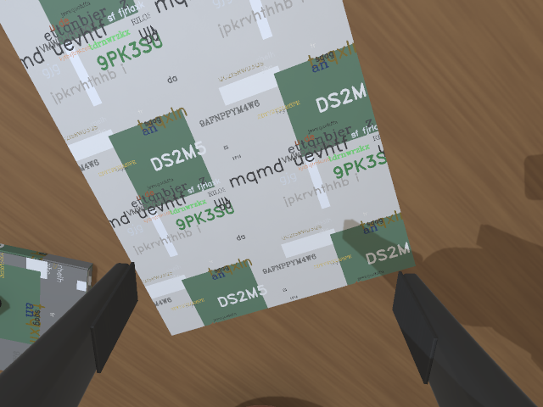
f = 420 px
Work out how far left or right the sheet of paper located at (220, 144) is from the claw. Tell me briefly. -> 3.6 cm to the left, approximately.
How far must the jaws travel forward to reach the level of the sheet of paper located at (220, 144)? Tell me briefly. -> About 17.9 cm along the axis.
How far must I push the gripper forward so the fingertips line up with pixel (386, 185)? Tell me briefly. -> Approximately 17.6 cm.
Let me know the depth of pixel (495, 268). Tell me briefly. -> Looks like 32.8 cm.
